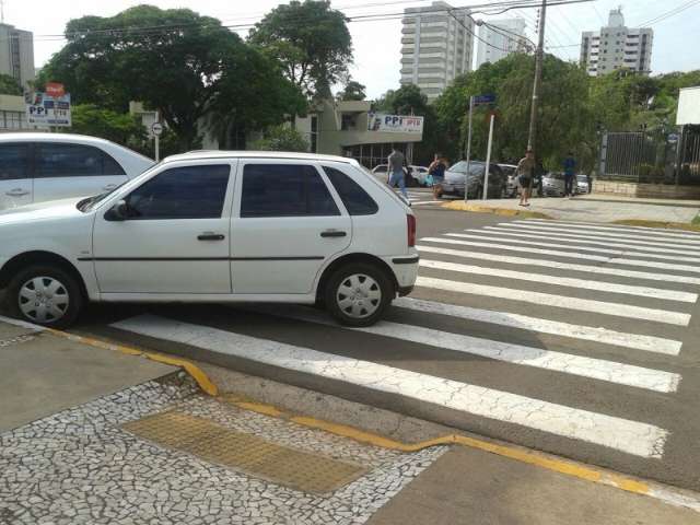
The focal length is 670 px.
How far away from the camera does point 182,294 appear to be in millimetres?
6363

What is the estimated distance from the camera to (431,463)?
12.6ft

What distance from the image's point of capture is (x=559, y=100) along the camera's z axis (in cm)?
3534

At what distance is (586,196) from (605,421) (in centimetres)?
2430

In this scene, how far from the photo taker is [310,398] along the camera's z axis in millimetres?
4980

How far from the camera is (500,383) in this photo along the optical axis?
5.35 metres

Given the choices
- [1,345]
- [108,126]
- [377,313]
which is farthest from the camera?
[108,126]

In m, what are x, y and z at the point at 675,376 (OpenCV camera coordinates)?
(2.73, 0.96, 5.63)

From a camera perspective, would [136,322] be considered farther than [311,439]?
Yes

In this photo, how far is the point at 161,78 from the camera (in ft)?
137

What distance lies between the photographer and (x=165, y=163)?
6.42 metres

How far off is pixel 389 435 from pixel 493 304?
3744 millimetres

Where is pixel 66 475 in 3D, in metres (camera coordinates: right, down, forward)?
(-1.48, 1.11, 3.50)

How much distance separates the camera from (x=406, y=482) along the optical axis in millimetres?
3600

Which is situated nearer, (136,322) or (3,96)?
(136,322)

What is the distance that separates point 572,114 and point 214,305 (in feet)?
105

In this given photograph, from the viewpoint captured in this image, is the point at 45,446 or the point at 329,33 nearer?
the point at 45,446

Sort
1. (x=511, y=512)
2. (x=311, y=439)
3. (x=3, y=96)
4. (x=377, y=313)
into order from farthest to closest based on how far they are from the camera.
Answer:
1. (x=3, y=96)
2. (x=377, y=313)
3. (x=311, y=439)
4. (x=511, y=512)

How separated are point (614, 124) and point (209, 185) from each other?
50.9m

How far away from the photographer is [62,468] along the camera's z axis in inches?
140

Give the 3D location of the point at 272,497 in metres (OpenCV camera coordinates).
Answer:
(-0.39, 1.19, 3.41)

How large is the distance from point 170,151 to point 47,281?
3607 cm

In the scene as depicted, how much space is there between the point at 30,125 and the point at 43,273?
20.9m
